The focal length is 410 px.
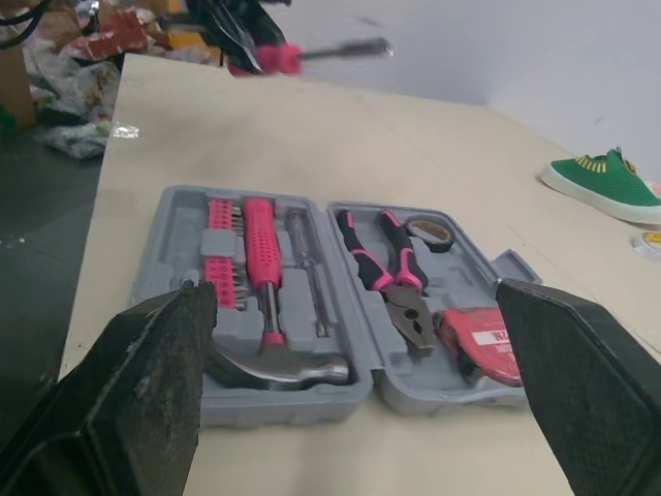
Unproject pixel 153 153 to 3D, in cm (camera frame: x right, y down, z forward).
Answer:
(-17.5, -9.5, 39.6)

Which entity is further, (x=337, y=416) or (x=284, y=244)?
(x=284, y=244)

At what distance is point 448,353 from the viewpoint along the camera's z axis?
24.2 cm

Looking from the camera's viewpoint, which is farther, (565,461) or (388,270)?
(388,270)

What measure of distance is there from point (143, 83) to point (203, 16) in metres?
0.323

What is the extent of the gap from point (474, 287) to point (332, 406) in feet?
0.518

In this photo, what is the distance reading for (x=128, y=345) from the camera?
0.064m

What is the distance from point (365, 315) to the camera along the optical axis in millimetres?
238

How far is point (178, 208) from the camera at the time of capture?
30.7 centimetres

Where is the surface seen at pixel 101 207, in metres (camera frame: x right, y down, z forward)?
(-0.172, -0.033, 0.302)

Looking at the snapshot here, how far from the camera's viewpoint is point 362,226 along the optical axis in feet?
1.124

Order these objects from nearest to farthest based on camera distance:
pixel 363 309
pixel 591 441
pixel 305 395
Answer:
pixel 591 441 < pixel 305 395 < pixel 363 309

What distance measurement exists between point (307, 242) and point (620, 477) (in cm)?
24.8

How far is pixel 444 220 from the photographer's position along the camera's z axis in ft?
1.226

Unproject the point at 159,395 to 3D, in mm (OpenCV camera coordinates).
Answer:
(-28, 23, 65)

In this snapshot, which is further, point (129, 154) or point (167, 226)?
point (129, 154)

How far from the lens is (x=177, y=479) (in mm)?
70

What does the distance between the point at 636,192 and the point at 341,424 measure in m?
0.570

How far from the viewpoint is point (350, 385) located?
19.4 centimetres

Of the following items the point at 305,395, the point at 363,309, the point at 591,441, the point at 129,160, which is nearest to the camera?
the point at 591,441

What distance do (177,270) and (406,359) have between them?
0.148m

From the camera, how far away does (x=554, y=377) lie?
76 mm

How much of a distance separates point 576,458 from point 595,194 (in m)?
0.606
